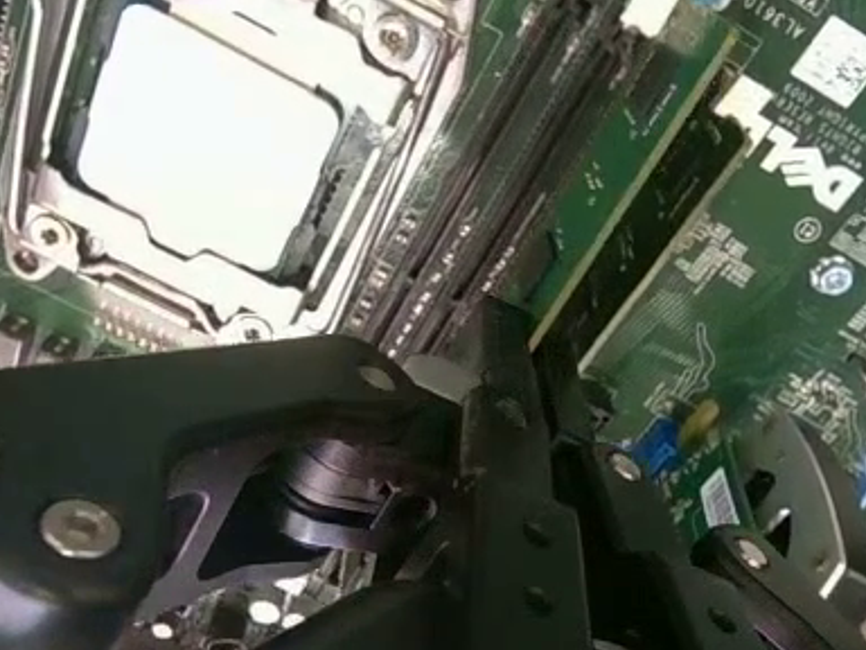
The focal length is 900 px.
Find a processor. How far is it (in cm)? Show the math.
Pixel: (192, 123)
Edges: (95, 90), (305, 205)
Span in pixels = √((305 - 95)² + (205 - 90)²) = 239 px
True span ≈ 4.4 cm
Distance from the camera = focal length × true span / span in pixels = 900 × 4.4 / 239 = 16.6 cm
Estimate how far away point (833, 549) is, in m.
0.139
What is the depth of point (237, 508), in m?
0.110
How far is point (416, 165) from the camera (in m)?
0.172
